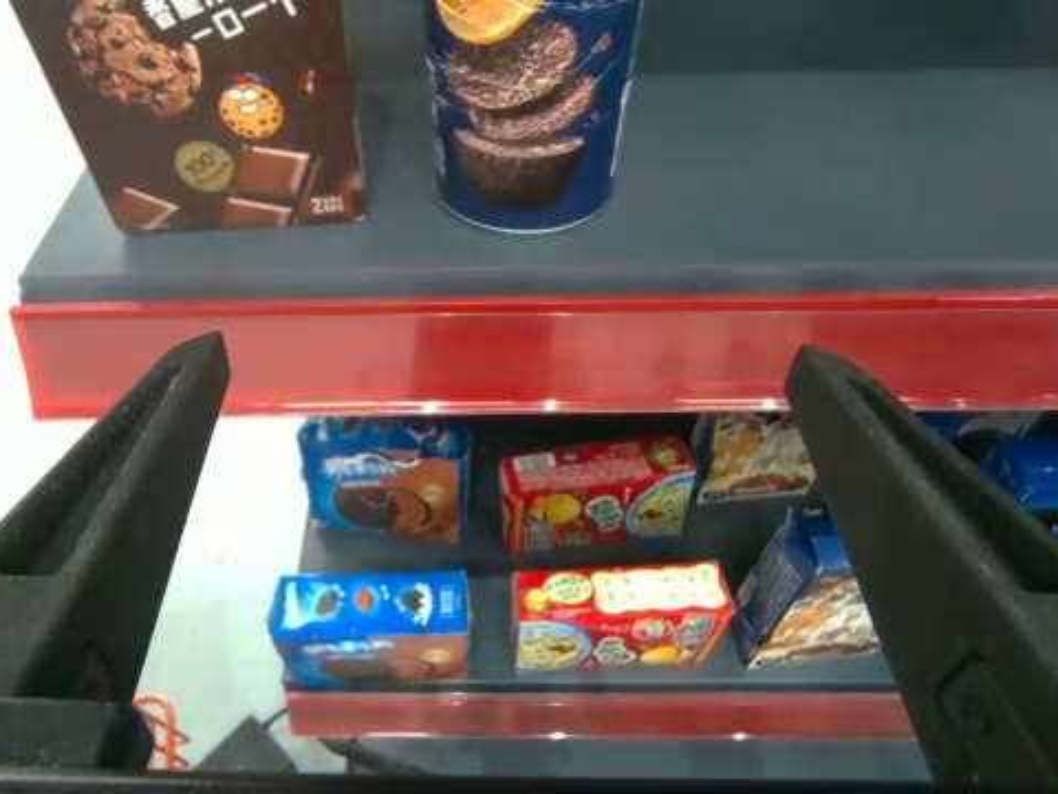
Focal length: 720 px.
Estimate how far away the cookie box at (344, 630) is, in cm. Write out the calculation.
True size ≈ 12.9 cm
Edge pixels: (272, 632), (468, 627)
Size in pixels = √((468 - 272)² + (632 - 627)²) = 196 px
Distance from the camera = focal length · true size / size in pixels = 720 · 12.9 / 196 = 47.4 cm
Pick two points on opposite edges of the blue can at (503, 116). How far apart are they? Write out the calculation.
True size ≈ 5.9 cm
Edge pixels: (433, 116), (622, 116)
Size in pixels = 622 - 433 = 189 px
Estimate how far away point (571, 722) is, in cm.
52.7
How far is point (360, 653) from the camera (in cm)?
47.5
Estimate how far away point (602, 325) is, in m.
0.23
